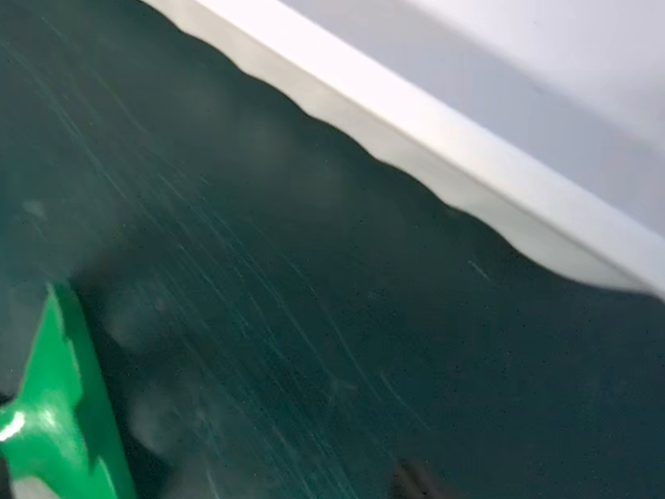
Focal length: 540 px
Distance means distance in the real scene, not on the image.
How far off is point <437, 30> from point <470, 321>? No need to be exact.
About 9 centimeters.
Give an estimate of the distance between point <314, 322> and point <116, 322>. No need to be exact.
About 6 centimeters.
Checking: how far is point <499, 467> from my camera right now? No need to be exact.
About 18 centimeters.
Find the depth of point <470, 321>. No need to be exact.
About 18 centimeters.
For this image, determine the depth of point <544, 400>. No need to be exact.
About 19 centimeters.
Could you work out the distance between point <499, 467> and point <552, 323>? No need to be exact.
About 4 centimeters.
